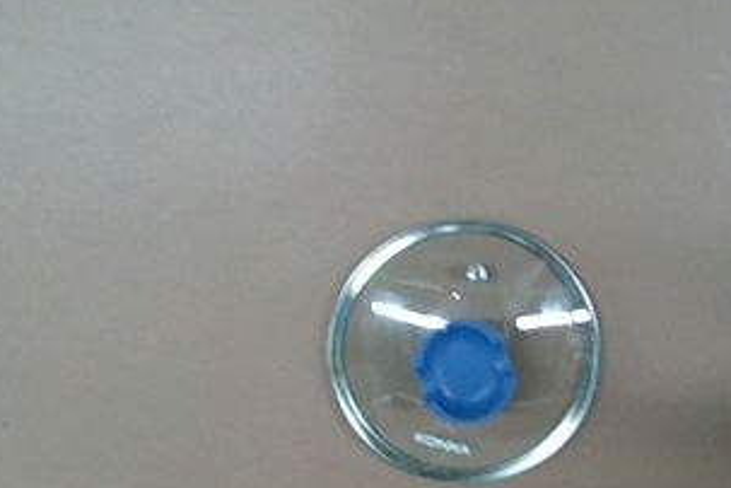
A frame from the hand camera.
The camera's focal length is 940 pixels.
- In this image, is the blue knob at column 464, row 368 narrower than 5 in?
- yes
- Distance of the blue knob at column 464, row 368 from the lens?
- about 0.550 m
